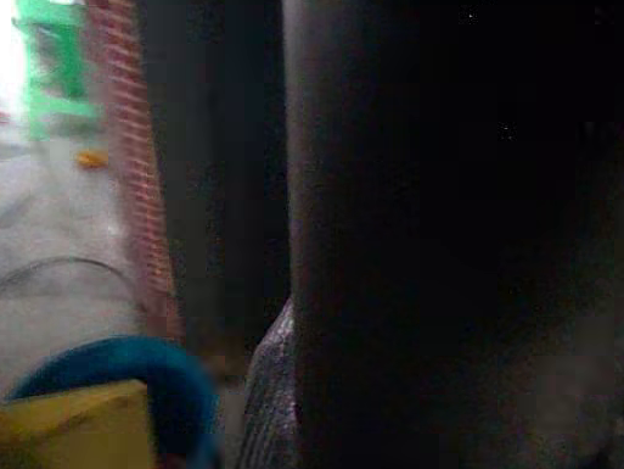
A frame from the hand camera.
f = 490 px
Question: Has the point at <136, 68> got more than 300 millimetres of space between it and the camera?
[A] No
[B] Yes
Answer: [B]

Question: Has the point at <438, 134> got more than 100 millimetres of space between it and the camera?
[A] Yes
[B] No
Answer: [B]

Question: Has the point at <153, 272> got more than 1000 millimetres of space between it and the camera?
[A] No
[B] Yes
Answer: [A]

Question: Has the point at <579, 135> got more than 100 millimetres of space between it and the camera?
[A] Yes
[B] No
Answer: [B]

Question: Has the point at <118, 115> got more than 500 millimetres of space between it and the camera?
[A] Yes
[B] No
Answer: [A]

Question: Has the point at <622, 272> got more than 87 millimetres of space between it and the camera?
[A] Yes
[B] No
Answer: [B]

